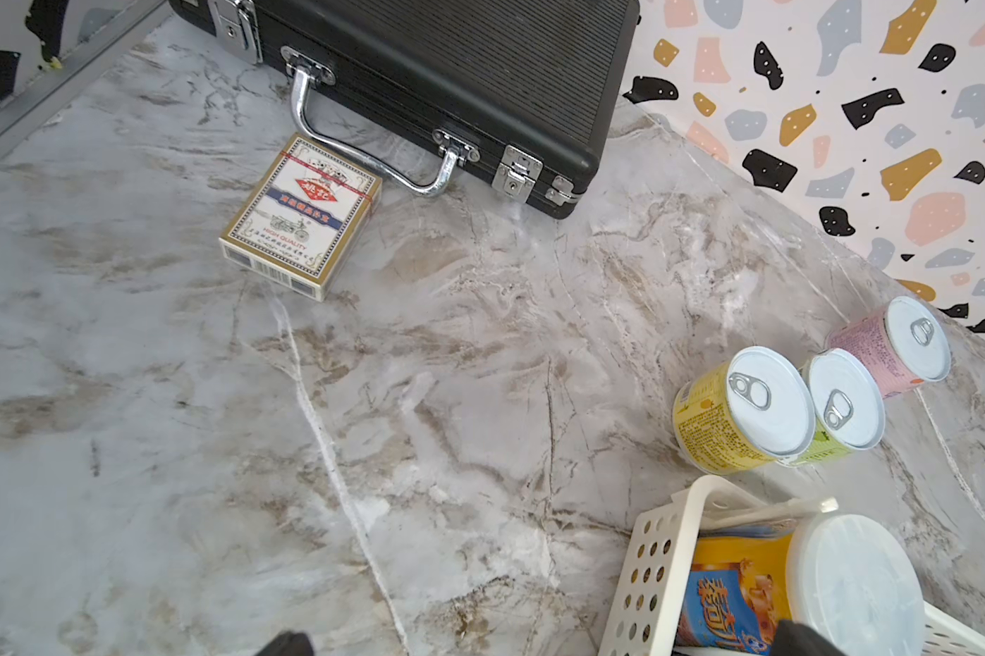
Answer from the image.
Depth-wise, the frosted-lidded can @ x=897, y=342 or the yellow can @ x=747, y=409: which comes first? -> the yellow can
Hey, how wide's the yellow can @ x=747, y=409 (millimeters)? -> 95 millimeters
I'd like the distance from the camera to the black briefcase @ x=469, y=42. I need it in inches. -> 13 inches
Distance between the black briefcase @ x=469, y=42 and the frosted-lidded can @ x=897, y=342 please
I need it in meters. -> 0.40 meters
